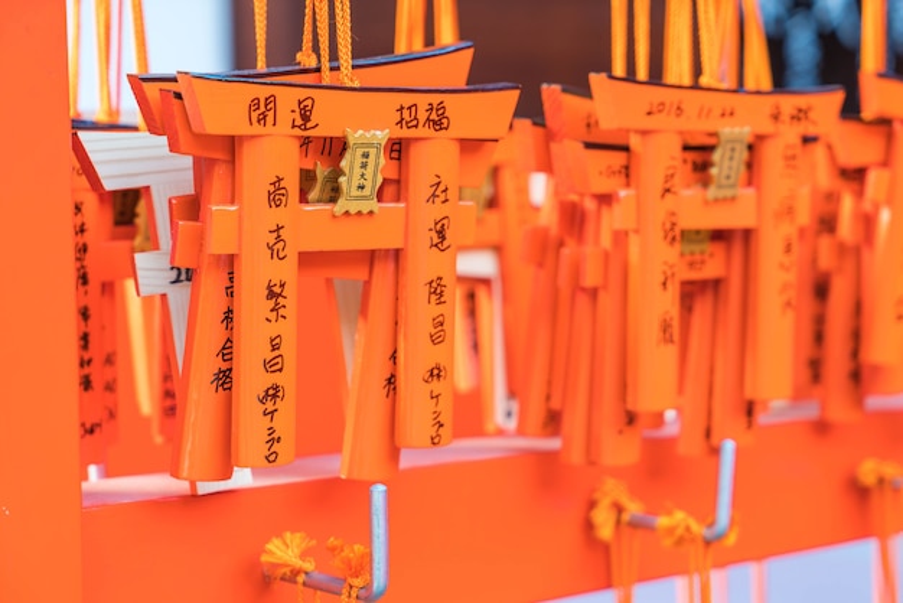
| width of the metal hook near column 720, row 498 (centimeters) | 6 |
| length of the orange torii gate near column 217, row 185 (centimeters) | 20 |
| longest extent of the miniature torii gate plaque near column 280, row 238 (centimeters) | 18 |
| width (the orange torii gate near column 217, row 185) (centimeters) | 14 |
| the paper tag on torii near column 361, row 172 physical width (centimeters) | 2 |
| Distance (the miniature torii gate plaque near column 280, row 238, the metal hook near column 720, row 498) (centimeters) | 32 |
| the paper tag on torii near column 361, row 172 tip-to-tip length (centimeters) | 4 |
